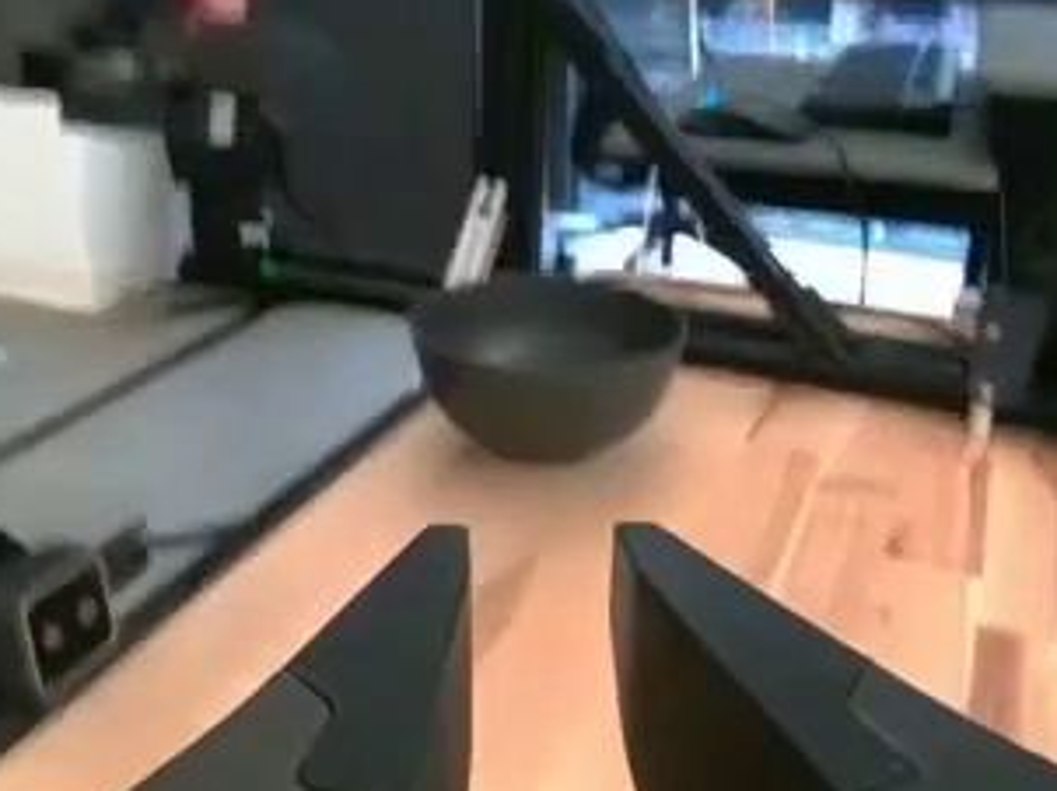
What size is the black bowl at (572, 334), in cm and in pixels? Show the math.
Physical size ≈ 12.7 cm
Edge pixels: (421, 369), (673, 369)
Size in pixels = 673 - 421 = 252 px
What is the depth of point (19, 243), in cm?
331.1
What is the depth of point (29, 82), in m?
0.420
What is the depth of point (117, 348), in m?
3.086
